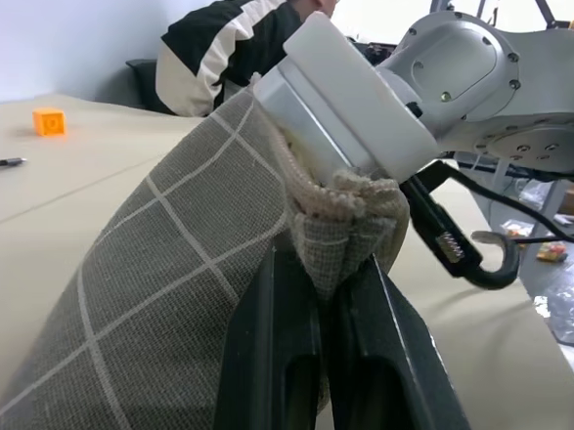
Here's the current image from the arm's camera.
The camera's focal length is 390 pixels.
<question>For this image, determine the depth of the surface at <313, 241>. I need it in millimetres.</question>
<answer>64</answer>
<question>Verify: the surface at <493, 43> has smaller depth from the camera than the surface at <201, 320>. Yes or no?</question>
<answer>no</answer>
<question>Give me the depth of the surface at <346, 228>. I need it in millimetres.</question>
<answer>65</answer>
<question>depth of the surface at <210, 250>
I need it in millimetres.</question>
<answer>101</answer>
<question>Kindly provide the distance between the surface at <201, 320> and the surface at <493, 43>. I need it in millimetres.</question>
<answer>171</answer>
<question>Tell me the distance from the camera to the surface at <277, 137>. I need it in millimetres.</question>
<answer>95</answer>
